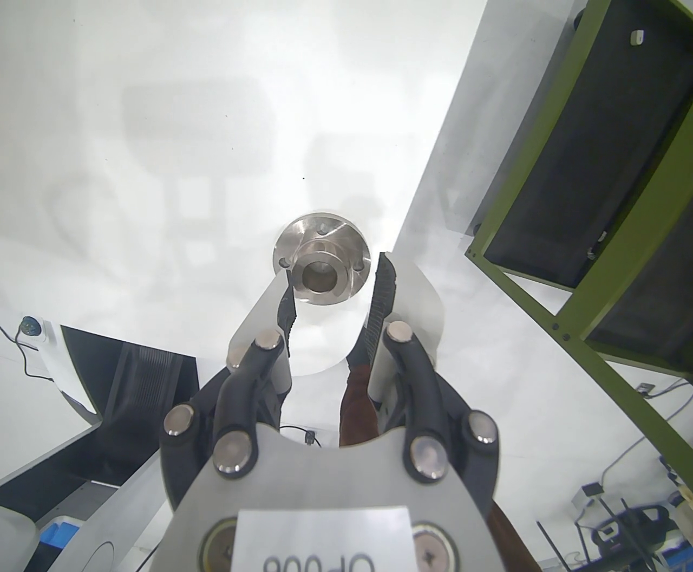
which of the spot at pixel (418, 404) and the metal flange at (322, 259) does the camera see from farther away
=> the metal flange at (322, 259)
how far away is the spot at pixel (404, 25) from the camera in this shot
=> 103 millimetres
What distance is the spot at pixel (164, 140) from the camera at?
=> 127 millimetres
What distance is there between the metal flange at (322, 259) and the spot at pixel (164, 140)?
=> 100 millimetres
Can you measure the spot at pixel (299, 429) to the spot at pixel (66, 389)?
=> 857 millimetres
